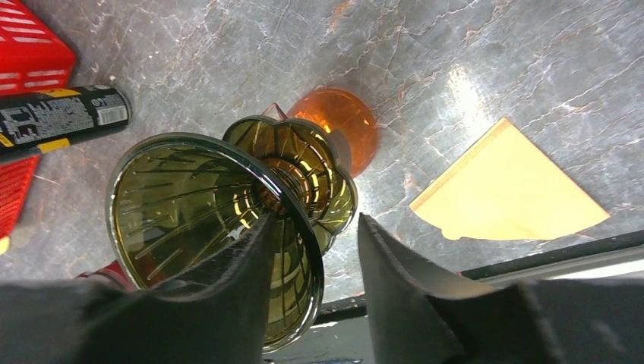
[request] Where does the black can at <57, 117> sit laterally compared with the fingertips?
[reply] 243 mm left
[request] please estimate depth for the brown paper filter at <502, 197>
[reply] 291 mm
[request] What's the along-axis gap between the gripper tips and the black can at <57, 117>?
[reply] 160 mm
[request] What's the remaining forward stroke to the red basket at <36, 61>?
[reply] 224 mm
